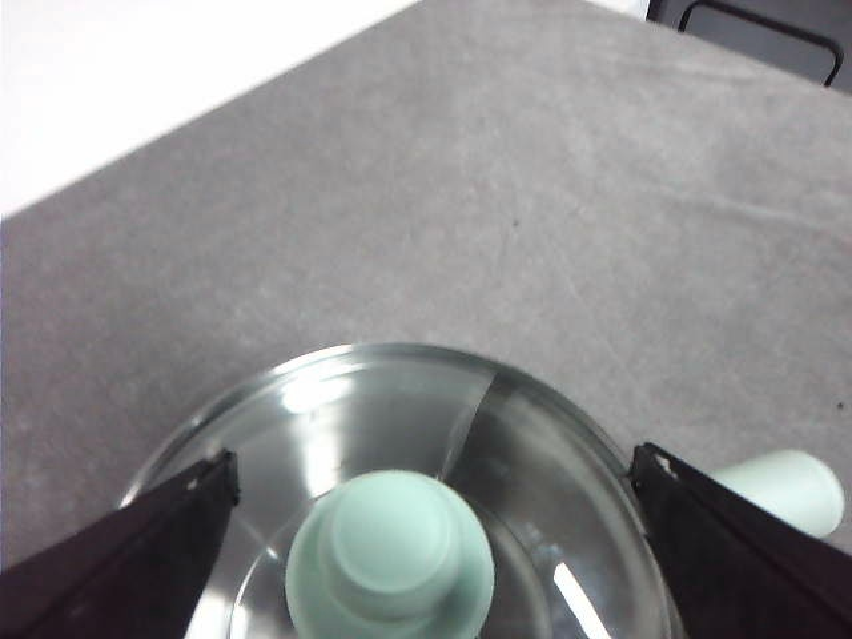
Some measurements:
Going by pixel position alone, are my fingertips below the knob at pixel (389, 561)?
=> no
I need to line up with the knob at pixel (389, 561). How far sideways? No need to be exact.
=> 1 cm to the left
